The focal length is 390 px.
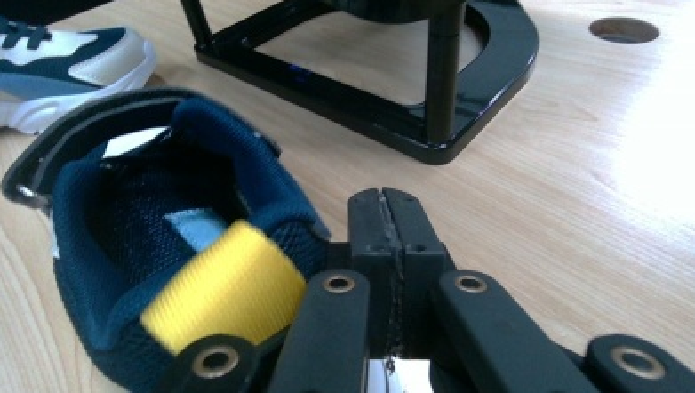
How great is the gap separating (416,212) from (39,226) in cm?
24.5

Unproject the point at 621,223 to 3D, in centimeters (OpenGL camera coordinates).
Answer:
(13.6, -1.3, -19.0)

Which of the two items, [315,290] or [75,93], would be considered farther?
[75,93]

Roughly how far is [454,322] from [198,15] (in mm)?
355

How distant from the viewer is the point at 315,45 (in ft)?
1.168

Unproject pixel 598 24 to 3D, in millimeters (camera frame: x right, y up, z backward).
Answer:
(215, 148, -330)

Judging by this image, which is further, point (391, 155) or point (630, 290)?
point (391, 155)

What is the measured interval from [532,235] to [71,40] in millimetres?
350

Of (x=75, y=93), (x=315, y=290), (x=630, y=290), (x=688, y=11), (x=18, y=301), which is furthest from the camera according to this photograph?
(x=688, y=11)

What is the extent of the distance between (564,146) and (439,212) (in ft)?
0.304

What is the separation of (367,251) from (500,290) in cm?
2.6

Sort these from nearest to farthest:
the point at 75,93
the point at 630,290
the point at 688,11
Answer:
the point at 630,290 < the point at 75,93 < the point at 688,11

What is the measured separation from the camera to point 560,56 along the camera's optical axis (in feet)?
0.983

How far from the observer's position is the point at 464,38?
0.336 meters

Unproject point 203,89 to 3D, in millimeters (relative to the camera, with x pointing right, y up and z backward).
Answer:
(-120, 89, -322)

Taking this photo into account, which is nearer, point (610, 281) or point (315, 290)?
point (315, 290)

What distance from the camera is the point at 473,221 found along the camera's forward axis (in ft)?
0.658

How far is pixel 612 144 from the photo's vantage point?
22.7 cm

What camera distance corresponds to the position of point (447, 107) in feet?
0.684

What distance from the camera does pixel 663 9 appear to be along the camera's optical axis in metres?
0.333

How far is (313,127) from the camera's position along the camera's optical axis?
27.0cm

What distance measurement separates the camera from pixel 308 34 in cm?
37.3

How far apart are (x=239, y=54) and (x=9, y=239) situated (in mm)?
211
